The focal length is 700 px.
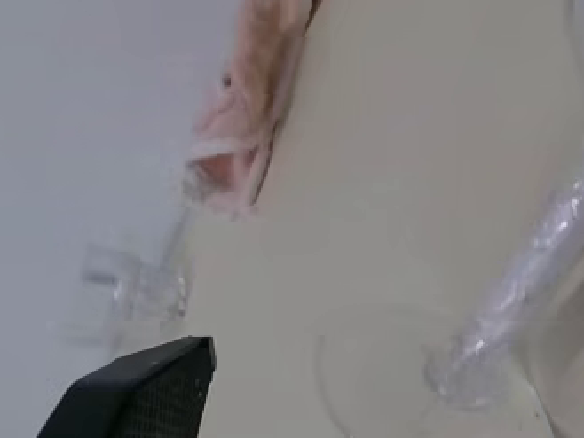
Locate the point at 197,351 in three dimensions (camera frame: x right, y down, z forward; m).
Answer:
(-0.013, 0.018, 0.098)

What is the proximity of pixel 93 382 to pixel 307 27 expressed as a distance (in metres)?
0.394

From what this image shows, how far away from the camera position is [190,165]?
475 millimetres

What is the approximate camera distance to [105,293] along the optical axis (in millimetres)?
585

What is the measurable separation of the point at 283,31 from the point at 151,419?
377mm

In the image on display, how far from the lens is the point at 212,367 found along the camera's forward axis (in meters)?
0.104

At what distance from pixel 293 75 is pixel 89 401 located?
1.268 ft

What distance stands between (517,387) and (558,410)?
1.8cm

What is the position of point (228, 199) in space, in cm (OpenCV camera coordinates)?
(-4.1, -1.2, 48.4)

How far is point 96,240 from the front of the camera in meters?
0.635

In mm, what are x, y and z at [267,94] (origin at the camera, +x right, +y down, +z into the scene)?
(-14, -74, 438)

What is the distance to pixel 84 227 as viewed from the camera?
0.625 m

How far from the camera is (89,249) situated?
621 millimetres

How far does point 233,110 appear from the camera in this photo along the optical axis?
0.444m

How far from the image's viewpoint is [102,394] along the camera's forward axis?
2.95 inches

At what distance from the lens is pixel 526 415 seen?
182mm
